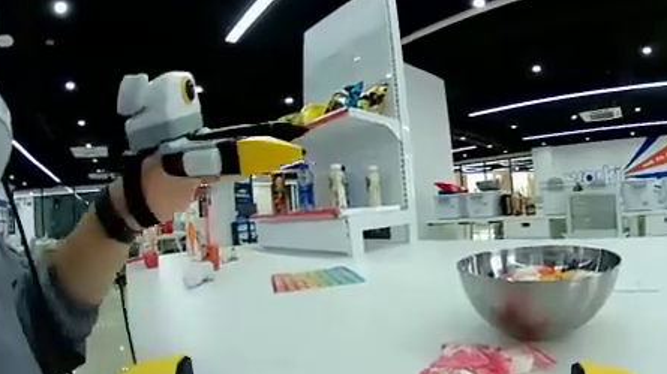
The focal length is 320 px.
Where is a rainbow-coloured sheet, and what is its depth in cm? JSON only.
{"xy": [293, 286], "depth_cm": 68.7}
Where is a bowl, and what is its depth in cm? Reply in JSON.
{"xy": [525, 308], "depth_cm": 26.4}
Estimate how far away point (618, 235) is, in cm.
177.5
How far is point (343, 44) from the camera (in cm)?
154.3
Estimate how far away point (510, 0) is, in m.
2.236
